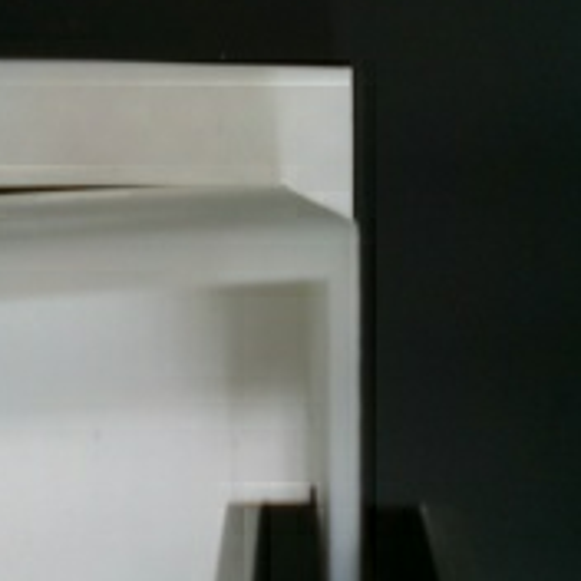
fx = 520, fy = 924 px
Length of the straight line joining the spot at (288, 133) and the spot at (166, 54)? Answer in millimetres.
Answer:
~52 mm
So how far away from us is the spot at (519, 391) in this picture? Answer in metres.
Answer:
~0.200 m
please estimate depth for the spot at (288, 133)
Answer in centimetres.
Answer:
~15.7 cm
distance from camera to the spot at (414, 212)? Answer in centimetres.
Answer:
~19.1 cm
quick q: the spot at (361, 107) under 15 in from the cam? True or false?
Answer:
True
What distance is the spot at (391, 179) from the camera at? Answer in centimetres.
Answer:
~19.0 cm
